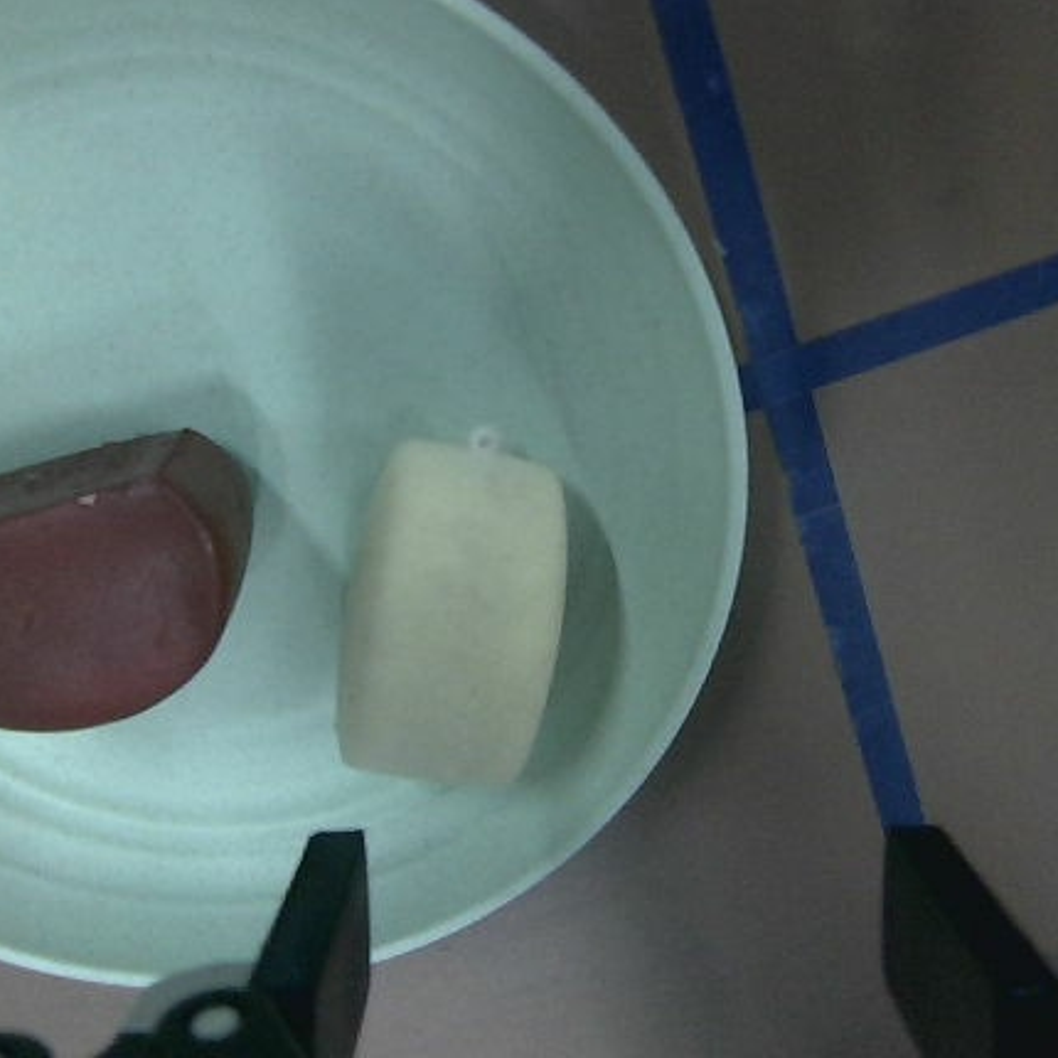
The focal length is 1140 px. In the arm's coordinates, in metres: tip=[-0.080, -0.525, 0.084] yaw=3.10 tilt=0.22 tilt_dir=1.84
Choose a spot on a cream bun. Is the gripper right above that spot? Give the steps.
Cream bun: pixel (461, 608)
Spot straight below the gripper: (569, 642)
Error right in the image ≈ -0.022 m
Error up in the image ≈ 0.016 m
Image right, in the arm's axes = (cos(yaw), sin(yaw)) = (cos(3.10), sin(3.10)) = (-0.999, 0.042)
Image up, in the arm's axes = (-sin(yaw), cos(yaw)) = (-0.042, -0.999)
Move = error right × image right + error up × image up = -0.022 × (-0.999, 0.042) + 0.016 × (-0.042, -0.999) = (0.021, -0.017) m
Target = tip + move = (-0.080, -0.525) + (0.021, -0.017) = (-0.059, -0.542) m
Length of the move = √(0.021² + (-0.017)²) = 0.027 m
Lined up (within 0.02 m)? 0.027 ≥ 0.02, so no
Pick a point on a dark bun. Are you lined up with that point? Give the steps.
Dark bun: pixel (45, 608)
Spot straight below the gripper: (569, 642)
Error right in the image ≈ -0.089 m
Error up in the image ≈ 0.027 m
Image right, in the arm's axes = (cos(yaw), sin(yaw)) = (cos(3.10), sin(3.10)) = (-0.999, 0.042)
Image up, in the arm's axes = (-sin(yaw), cos(yaw)) = (-0.042, -0.999)
Move = error right × image right + error up × image up = -0.089 × (-0.999, 0.042) + 0.027 × (-0.042, -0.999) = (0.088, -0.031) m
Target = tip + move = (-0.080, -0.525) + (0.088, -0.031) = (0.008, -0.556) m
Length of the move = √(0.088² + (-0.031)²) = 0.093 m
Lined up (within 0.02 m)? 0.093 ≥ 0.02, so no
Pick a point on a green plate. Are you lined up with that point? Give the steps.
Green plate: pixel (232, 97)
Spot straight below the gripper: (569, 642)
Error right in the image ≈ -0.058 m
Error up in the image ≈ 0.106 m
Image right, in the arm's axes = (cos(yaw), sin(yaw)) = (cos(3.10), sin(3.10)) = (-0.999, 0.042)
Image up, in the arm's axes = (-sin(yaw), cos(yaw)) = (-0.042, -0.999)
Move = error right × image right + error up × image up = -0.058 × (-0.999, 0.042) + 0.106 × (-0.042, -0.999) = (0.053, -0.108) m
Target = tip + move = (-0.080, -0.525) + (0.053, -0.108) = (-0.027, -0.633) m
Length of the move = √(0.053² + (-0.108)²) = 0.120 m
Lined up (within 0.02 m)? 0.120 ≥ 0.02, so no
